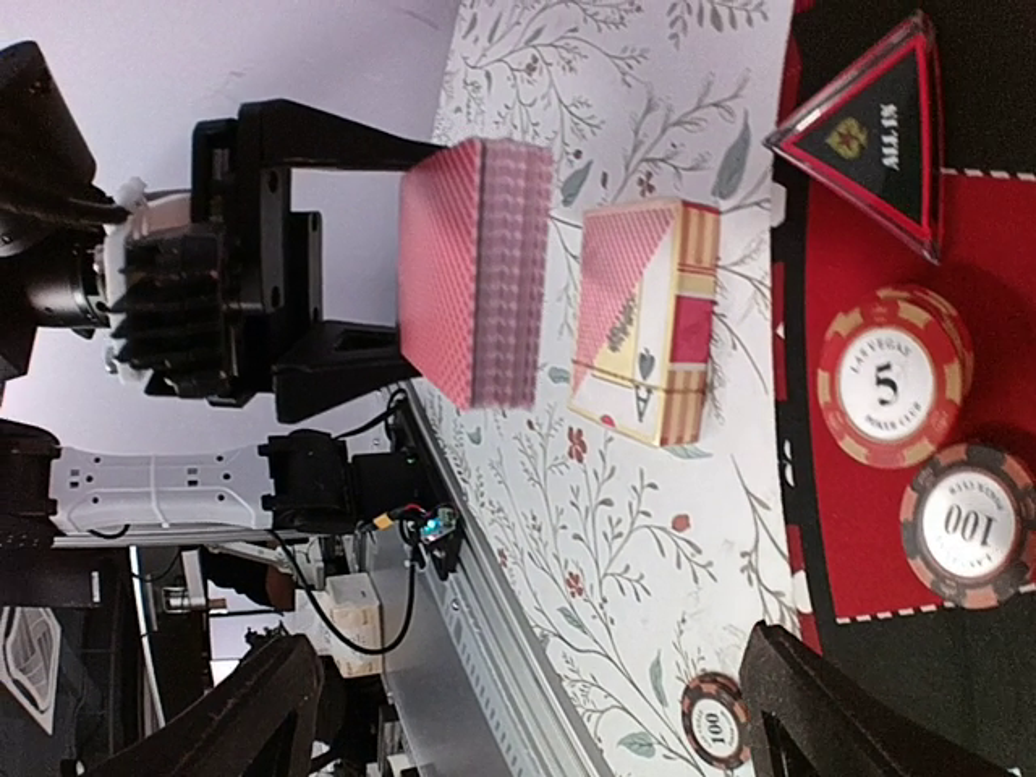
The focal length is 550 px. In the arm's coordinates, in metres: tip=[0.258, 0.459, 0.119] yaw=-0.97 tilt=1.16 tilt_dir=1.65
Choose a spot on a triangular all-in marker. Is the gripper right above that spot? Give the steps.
Triangular all-in marker: at (865, 136)
Where the gripper would land: (846, 558)
Offset right in the picture ~ 0.020 m
Offset up in the picture ~ 0.122 m
Picture right, in the arm's axes = (cos(yaw), sin(yaw)) = (cos(-0.97), sin(-0.97)) = (0.565, -0.825)
Picture up, in the arm's axes = (-sin(yaw), cos(yaw)) = (0.825, 0.565)
Move = offset right * picture right + offset up * picture up = 0.020 * (0.565, -0.825) + 0.122 * (0.825, 0.565) = (0.112, 0.052) m
Goal = tip + move = (0.258, 0.459) + (0.112, 0.052) = (0.370, 0.511) m
Distance to move = sqrt(0.112**2 + 0.052**2) = 0.123 m
Lined up (within 0.02 m)? 0.123 >= 0.02, so no
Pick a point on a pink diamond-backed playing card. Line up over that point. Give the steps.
Pink diamond-backed playing card: at (476, 198)
Where the gripper would land: (846, 558)
Offset right in the picture ~ -0.019 m
Offset up in the picture ~ 0.093 m
Picture right, in the arm's axes = (cos(yaw), sin(yaw)) = (cos(-0.97), sin(-0.97)) = (0.565, -0.825)
Picture up, in the arm's axes = (-sin(yaw), cos(yaw)) = (0.825, 0.565)
Move = offset right * picture right + offset up * picture up = -0.019 * (0.565, -0.825) + 0.093 * (0.825, 0.565) = (0.066, 0.068) m
Goal = tip + move = (0.258, 0.459) + (0.066, 0.068) = (0.324, 0.527) m
Distance to move = sqrt(0.066**2 + 0.068**2) = 0.095 m
Lined up already (within 0.02 m)? 0.095 >= 0.02, so no
